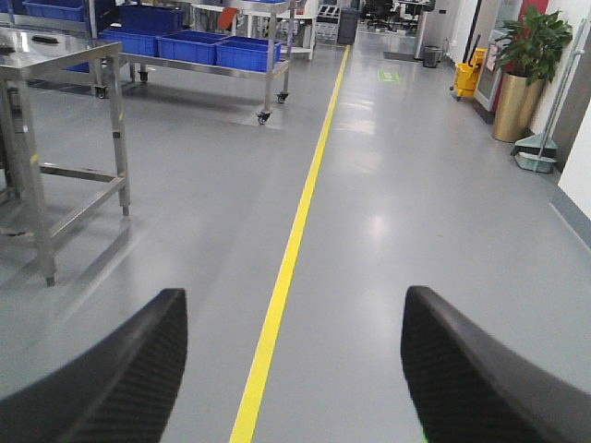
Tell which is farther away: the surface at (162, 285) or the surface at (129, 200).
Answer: The surface at (129, 200)
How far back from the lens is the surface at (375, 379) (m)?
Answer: About 1.45 m
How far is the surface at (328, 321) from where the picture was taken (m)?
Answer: About 1.66 m
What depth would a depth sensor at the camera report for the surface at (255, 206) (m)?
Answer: About 2.36 m
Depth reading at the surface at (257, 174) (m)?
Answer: About 2.74 m
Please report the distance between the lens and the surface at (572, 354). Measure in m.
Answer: About 1.66 m
